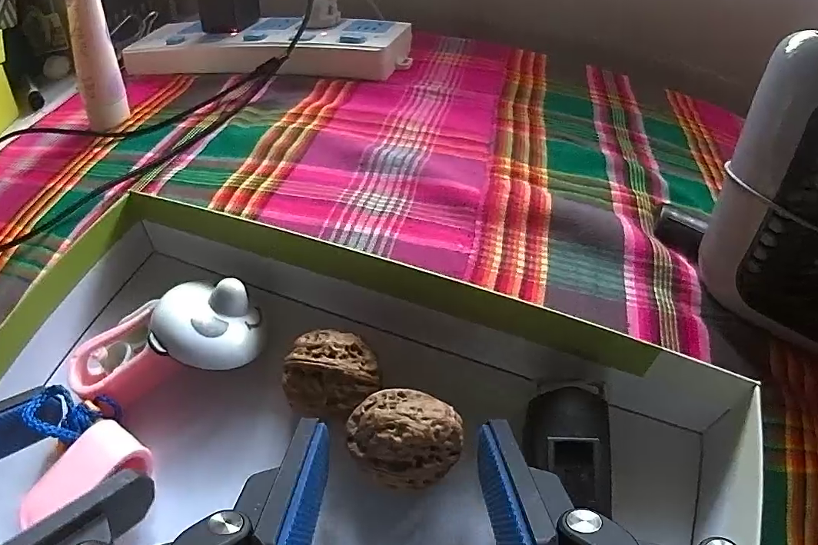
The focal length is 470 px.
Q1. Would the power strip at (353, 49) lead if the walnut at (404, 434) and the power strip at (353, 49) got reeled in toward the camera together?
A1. no

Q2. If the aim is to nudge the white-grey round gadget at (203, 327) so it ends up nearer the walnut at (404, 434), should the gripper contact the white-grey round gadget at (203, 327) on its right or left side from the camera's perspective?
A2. left

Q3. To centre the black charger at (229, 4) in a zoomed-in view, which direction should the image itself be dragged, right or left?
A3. right

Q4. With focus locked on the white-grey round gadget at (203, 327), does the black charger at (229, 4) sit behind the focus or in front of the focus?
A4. behind the focus

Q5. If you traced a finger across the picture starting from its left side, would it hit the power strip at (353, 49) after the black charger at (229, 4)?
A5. yes

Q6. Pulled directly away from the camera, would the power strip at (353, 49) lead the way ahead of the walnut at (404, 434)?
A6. yes

